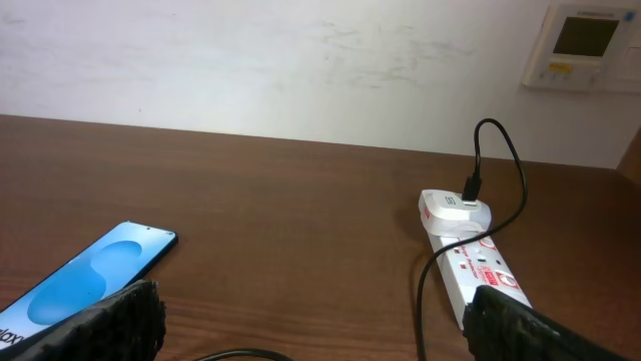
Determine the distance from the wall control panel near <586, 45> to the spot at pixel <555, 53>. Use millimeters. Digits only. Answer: 45
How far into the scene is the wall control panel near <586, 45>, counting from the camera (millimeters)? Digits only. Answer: 508
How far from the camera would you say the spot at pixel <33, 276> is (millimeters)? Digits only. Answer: 303
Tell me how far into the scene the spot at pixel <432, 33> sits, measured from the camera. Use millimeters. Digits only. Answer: 522
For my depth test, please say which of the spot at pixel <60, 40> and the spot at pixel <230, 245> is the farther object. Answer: spot at pixel <60, 40>
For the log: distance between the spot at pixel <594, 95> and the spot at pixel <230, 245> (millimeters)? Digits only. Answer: 646
